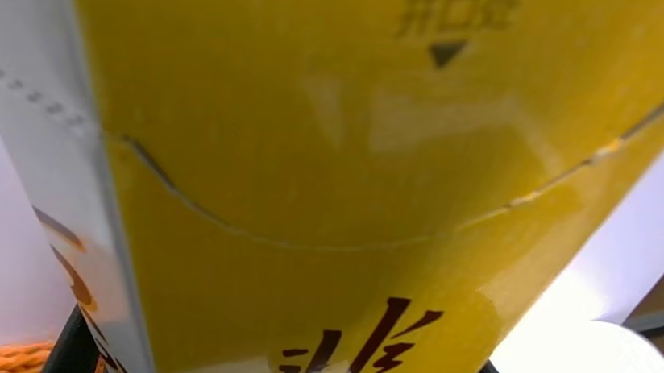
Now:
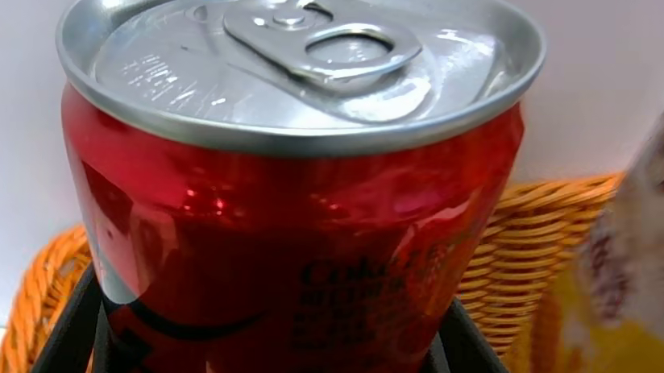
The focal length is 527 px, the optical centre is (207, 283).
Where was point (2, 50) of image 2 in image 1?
out of view
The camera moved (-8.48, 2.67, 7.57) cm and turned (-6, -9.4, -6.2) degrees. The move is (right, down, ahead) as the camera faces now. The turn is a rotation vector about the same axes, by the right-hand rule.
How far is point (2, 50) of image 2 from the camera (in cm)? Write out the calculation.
Match in image 1: out of view, so can't triangulate
Depth by eye ≈ 18.0 cm
